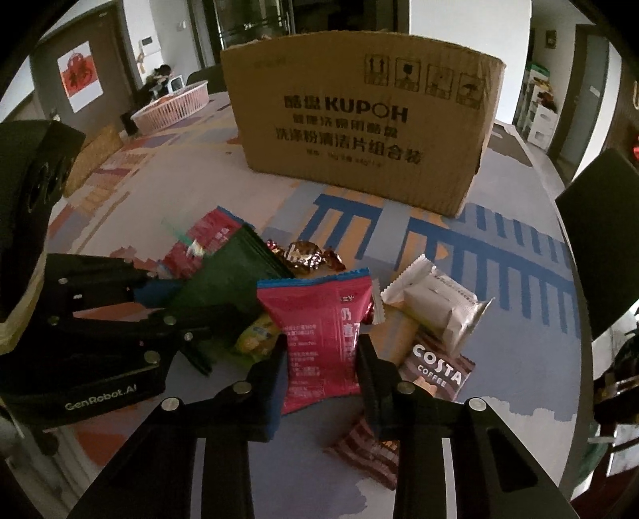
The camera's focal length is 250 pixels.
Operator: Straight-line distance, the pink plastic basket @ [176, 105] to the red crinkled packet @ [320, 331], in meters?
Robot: 0.699 m
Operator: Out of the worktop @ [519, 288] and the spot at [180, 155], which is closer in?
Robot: the worktop @ [519, 288]
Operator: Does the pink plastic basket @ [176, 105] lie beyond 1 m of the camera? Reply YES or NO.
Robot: NO
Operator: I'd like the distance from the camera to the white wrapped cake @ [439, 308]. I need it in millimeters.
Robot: 130 mm
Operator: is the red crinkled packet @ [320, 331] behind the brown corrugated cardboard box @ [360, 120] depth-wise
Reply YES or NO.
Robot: NO
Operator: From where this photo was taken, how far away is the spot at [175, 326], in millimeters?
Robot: 101 mm
